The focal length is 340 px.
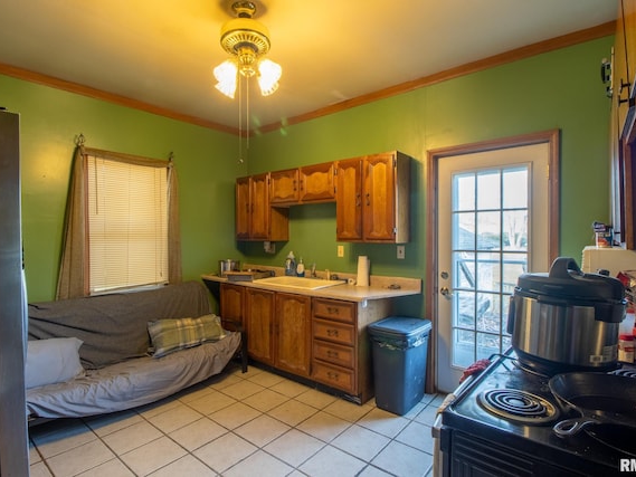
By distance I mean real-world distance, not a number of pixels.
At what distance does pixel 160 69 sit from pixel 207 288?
2333mm

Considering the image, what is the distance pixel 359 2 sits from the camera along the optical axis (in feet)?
6.69

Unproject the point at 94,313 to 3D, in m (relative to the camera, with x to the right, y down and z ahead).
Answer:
(-1.94, 0.65, 2.95)

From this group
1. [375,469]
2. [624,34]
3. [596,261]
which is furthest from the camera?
[375,469]

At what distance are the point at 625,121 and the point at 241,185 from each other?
3.63 meters

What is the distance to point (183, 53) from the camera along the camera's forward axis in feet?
8.39

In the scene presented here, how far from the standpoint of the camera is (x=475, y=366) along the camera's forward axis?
1.39 metres

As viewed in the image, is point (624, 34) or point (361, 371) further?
point (361, 371)

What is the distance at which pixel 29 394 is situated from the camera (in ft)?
7.10

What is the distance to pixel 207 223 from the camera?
4.11 metres

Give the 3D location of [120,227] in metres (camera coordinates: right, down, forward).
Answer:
(-1.97, -0.11, 3.39)

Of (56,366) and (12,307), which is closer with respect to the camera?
(12,307)

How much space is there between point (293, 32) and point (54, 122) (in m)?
2.28

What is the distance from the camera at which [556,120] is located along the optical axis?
2444 millimetres

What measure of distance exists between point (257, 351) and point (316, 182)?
1822mm

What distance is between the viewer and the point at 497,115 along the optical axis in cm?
268

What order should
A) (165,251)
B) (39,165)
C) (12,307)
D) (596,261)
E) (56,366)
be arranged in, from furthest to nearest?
(165,251), (39,165), (56,366), (596,261), (12,307)

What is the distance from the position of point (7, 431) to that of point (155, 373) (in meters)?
1.86

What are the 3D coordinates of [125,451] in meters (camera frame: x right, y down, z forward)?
(-1.23, 1.37, 2.18)

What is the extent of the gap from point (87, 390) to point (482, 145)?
345cm

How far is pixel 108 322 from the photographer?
3000 millimetres

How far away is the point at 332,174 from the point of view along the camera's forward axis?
131 inches

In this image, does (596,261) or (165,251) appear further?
(165,251)
